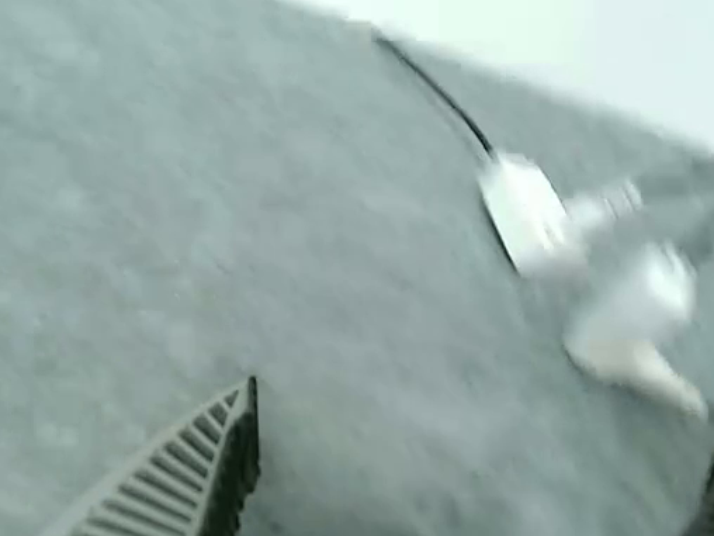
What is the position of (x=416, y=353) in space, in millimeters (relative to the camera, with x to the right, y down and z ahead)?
(23, 33, 244)

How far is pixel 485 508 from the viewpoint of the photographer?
0.208 meters

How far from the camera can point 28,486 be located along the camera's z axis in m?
0.156

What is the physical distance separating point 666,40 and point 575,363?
0.884ft

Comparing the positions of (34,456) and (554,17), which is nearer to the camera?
(34,456)

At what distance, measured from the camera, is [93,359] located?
18.6cm

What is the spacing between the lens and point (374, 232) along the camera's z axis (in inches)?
11.04

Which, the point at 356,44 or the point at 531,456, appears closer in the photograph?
the point at 531,456

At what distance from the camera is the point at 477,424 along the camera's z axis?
0.232 m

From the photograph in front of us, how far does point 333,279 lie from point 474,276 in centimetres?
7.3

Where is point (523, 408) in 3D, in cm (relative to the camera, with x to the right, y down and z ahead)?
(6.4, 5.4, 24.7)

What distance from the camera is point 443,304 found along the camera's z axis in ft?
0.879

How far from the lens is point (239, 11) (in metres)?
0.358

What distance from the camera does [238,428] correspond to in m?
0.108

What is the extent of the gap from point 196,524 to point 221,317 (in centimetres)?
13.4

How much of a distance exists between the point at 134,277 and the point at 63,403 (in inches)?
2.05

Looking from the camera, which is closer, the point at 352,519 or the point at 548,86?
the point at 352,519

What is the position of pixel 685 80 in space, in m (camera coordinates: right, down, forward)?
(0.226, -0.129, 0.457)

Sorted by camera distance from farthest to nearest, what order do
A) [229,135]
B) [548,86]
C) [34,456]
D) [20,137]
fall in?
1. [548,86]
2. [229,135]
3. [20,137]
4. [34,456]

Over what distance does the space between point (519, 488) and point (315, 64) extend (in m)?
0.245

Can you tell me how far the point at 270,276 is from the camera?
9.38 inches

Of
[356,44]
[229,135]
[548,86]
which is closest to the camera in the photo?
[229,135]

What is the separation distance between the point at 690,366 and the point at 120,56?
30.4cm
